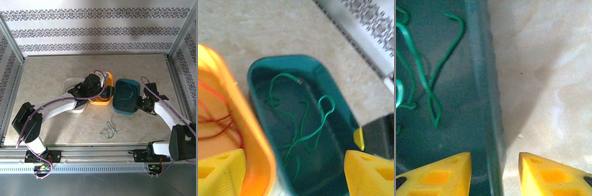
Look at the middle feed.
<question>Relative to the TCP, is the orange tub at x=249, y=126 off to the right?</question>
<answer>no</answer>
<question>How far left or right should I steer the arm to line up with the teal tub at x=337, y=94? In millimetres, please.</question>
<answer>82 millimetres right</answer>
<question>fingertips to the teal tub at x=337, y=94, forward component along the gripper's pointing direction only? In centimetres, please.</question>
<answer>approximately 21.2 centimetres</answer>
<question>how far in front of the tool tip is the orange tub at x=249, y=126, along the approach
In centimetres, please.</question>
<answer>approximately 11.5 centimetres</answer>
